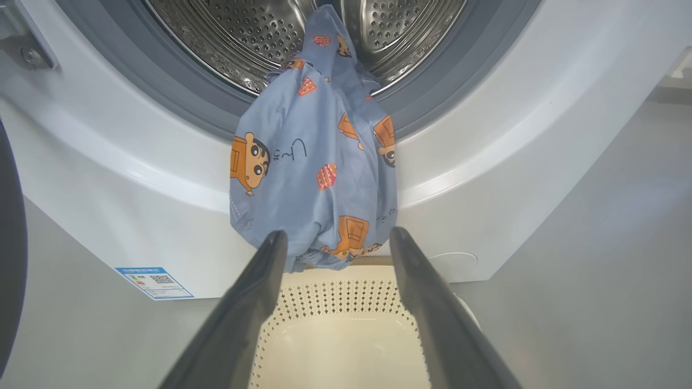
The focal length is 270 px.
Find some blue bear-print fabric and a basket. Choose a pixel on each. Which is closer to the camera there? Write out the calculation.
Blue bear-print fabric: pixel (314, 172), depth ≈ 18.6 cm
Basket: pixel (335, 302), depth ≈ 41.1 cm
Depths: 18.6 < 41.1
Closer to the camera: blue bear-print fabric
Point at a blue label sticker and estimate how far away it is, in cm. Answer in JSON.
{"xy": [154, 282], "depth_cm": 37.7}
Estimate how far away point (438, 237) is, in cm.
34.1
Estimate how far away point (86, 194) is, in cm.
24.4
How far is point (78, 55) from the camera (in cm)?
17.5
